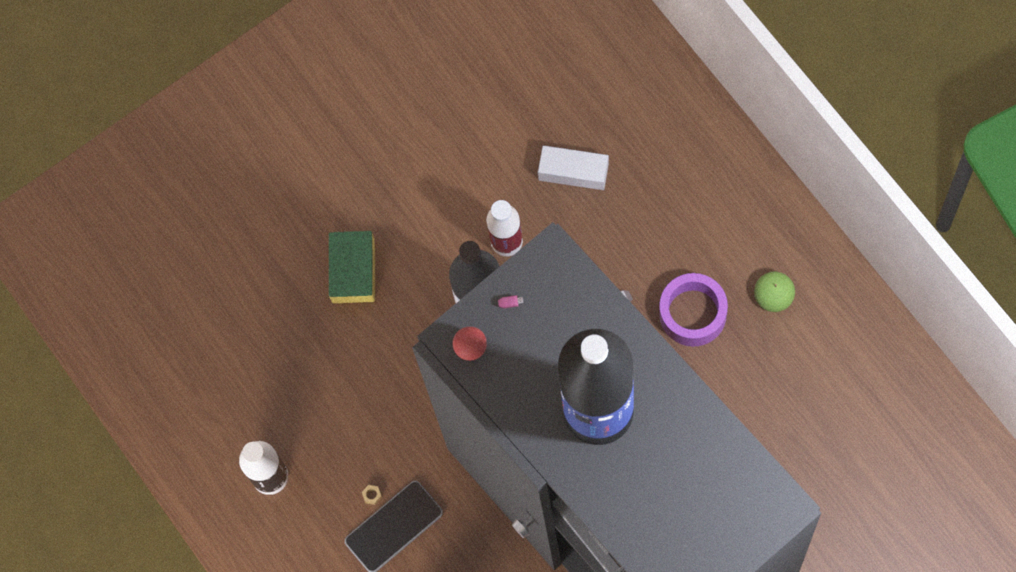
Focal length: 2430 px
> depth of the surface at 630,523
3.0m
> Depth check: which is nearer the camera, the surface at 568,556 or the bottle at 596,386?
the bottle at 596,386
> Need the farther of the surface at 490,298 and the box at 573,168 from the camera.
the box at 573,168
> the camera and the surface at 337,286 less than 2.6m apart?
no
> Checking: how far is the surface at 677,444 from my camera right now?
3.1m
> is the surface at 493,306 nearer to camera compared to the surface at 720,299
yes
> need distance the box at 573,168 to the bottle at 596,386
1.0m
